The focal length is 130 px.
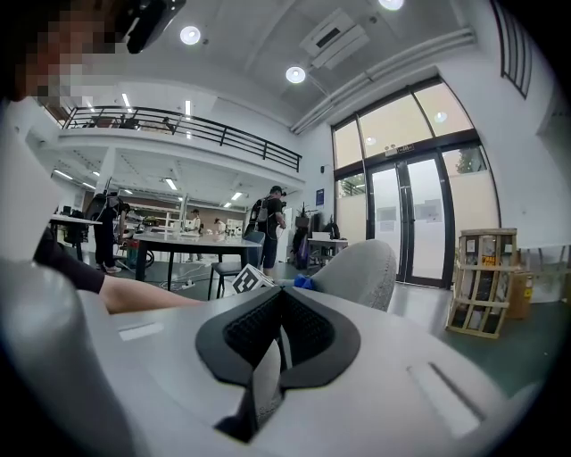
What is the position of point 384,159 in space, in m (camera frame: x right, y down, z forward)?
(2.243, -1.449, 2.435)

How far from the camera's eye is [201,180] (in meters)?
4.285

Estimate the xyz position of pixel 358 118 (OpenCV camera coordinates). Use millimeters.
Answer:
(2116, -3048, 3001)

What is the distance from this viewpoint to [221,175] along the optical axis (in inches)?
156.02

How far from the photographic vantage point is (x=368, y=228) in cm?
269.8

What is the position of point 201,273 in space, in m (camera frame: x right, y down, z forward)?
(-1.476, 0.877, 2.081)

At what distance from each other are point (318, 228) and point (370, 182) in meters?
1.720

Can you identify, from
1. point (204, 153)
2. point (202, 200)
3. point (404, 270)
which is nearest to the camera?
point (404, 270)

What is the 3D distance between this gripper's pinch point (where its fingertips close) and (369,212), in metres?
3.274

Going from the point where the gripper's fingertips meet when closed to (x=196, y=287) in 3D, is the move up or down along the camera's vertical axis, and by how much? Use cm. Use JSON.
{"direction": "down", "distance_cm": 80.1}

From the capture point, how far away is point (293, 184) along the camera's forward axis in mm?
4142

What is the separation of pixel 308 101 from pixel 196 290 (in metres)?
6.151

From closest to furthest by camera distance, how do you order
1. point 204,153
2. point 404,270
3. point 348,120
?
1. point 404,270
2. point 204,153
3. point 348,120

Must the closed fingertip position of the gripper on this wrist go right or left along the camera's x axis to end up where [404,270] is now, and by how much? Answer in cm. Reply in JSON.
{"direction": "right", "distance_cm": 230.3}

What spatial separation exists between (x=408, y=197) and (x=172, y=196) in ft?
27.602

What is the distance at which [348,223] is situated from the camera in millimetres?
3225

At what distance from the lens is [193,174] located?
378.8 cm

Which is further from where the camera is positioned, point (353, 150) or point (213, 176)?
point (213, 176)

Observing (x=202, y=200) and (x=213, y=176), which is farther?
(x=202, y=200)

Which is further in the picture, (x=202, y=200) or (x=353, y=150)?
(x=202, y=200)

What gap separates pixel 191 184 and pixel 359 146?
19.228 ft

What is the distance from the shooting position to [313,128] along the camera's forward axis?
4174mm

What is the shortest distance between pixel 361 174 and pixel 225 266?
3498mm

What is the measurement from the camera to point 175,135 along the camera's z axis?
8.028 ft

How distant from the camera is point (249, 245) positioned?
0.682 meters

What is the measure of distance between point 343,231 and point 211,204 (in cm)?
554.2

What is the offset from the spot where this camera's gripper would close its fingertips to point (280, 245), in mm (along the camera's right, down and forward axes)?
(-123, 607, 4084)
